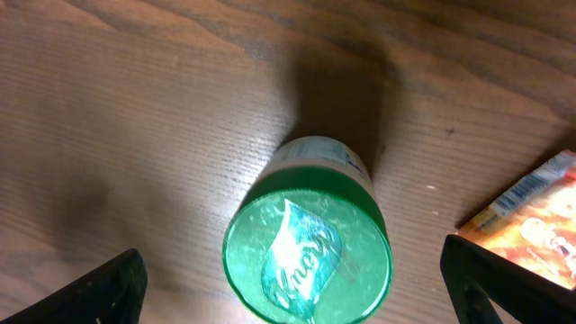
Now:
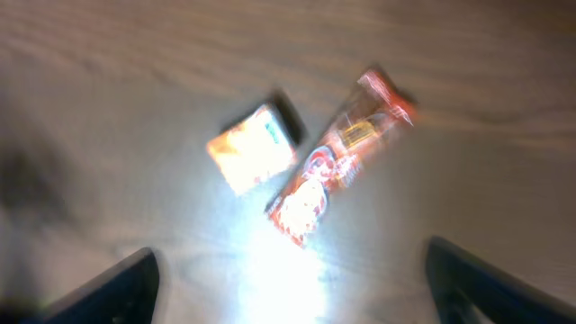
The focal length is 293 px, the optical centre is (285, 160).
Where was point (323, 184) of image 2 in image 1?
out of view
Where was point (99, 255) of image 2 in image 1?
out of view
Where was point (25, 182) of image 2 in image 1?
[103, 222]
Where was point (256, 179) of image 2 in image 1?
out of view
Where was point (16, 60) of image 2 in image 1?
[113, 19]
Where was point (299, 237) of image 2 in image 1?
out of view
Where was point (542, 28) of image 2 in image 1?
out of view
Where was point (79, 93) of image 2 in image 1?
[227, 84]
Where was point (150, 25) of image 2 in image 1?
out of view
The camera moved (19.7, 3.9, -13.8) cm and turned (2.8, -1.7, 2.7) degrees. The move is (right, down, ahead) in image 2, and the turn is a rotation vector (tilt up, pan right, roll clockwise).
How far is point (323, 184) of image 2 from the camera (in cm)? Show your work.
Match in image 1: out of view, so can't triangulate
Depth by eye: about 28.0 cm
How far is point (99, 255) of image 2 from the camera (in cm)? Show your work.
Match in image 1: out of view, so can't triangulate
Depth by eye: about 37.8 cm
